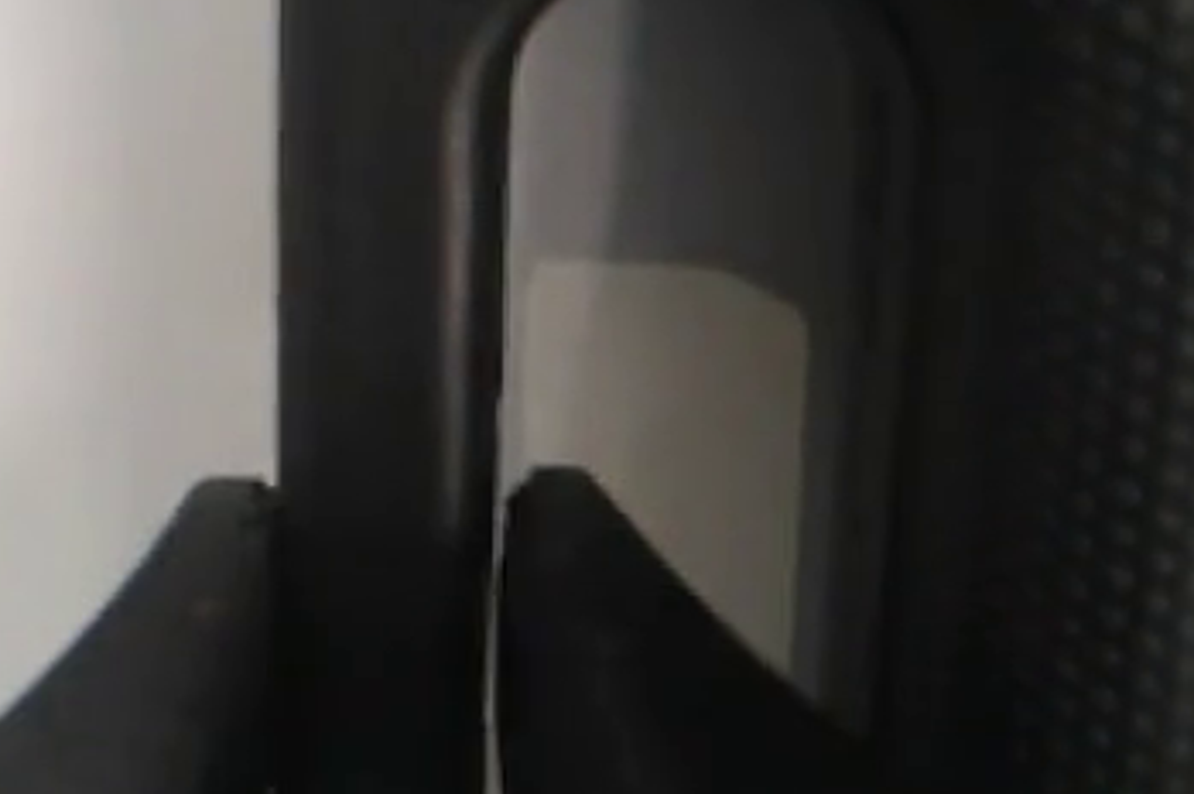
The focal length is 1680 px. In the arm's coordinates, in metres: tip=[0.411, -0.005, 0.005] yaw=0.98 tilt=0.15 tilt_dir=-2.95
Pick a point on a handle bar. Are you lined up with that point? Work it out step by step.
Handle bar: pixel (384, 128)
Where the gripper would land: (400, 668)
Error right in the image ≈ 0.000 m
Error up in the image ≈ 0.042 m
Image right, in the arm's axes = (cos(yaw), sin(yaw)) = (cos(0.98), sin(0.98)) = (0.557, 0.830)
Image up, in the arm's axes = (-sin(yaw), cos(yaw)) = (-0.830, 0.557)
Move = error right × image right + error up × image up = 0.000 × (0.557, 0.830) + 0.042 × (-0.830, 0.557) = (-0.035, 0.023) m
Goal = tip + move = (0.411, -0.005) + (-0.035, 0.023) = (0.376, 0.018) m
Distance to move = √((-0.035)² + 0.023²) = 0.042 m
Lined up (within 0.02 m)? 0.042 ≥ 0.02, so no
